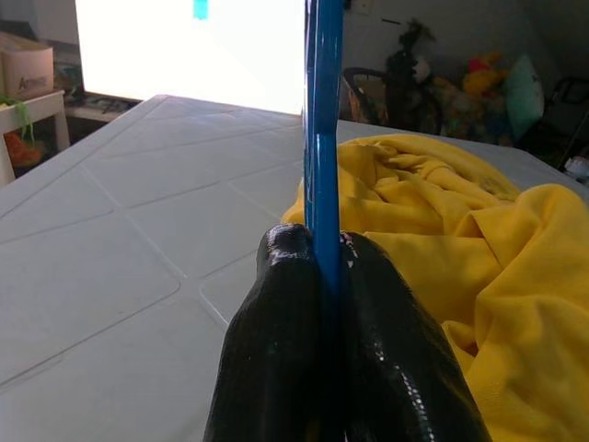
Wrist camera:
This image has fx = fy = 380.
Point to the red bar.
red bar not visible

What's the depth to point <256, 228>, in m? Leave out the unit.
0.316

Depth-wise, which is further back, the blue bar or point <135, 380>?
point <135, 380>

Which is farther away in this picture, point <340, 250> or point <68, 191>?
point <68, 191>

